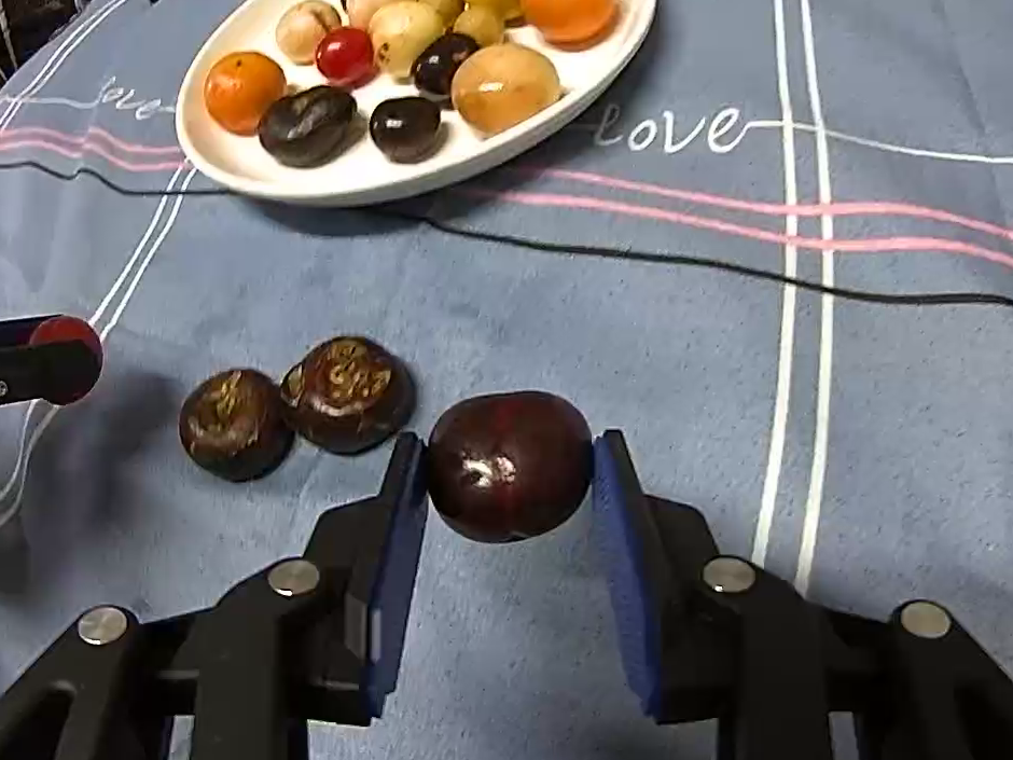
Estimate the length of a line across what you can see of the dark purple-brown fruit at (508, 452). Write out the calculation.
Real size ≈ 2.8 cm
Edge pixels: (503, 393), (517, 541)
Apparent size = √((517 - 503)² + (541 - 393)²) = 149 px
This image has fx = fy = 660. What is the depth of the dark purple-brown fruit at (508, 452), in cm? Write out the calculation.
Distance from the camera = focal length × real size / apparent size = 660 × 2.8 / 149 = 12.4 cm
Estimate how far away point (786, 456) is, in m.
0.18
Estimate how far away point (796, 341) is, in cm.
19.7
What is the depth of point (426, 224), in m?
0.27
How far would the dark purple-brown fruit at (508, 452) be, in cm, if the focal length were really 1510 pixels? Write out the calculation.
Distance from the camera = focal length × real size / apparent size = 1510 × 2.8 / 149 = 28.4 cm
